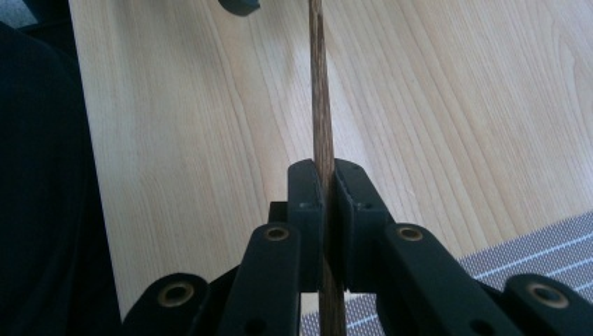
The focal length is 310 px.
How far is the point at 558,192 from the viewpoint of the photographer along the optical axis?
196 millimetres

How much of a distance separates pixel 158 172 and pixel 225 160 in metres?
0.038

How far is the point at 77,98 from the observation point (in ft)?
0.692

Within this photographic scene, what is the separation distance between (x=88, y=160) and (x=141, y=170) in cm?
4.9

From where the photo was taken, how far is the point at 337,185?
0.304 ft

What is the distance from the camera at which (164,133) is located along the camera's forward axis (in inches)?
7.02

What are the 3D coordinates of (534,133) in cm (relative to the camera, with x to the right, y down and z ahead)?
(16.2, -2.3, 20.4)

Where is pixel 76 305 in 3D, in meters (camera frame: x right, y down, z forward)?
(-0.132, 0.083, 0.182)

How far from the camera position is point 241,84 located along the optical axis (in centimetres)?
19.1

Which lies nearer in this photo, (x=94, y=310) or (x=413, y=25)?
(x=94, y=310)

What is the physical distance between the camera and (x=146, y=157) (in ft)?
0.570

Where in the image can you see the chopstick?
(318, 84)

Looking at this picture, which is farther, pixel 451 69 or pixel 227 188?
pixel 451 69

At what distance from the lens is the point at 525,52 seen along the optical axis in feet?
0.722

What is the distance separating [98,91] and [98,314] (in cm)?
13.3

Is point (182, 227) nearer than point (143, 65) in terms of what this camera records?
Yes

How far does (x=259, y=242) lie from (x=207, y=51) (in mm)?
164

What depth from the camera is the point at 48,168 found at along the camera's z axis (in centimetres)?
18.6
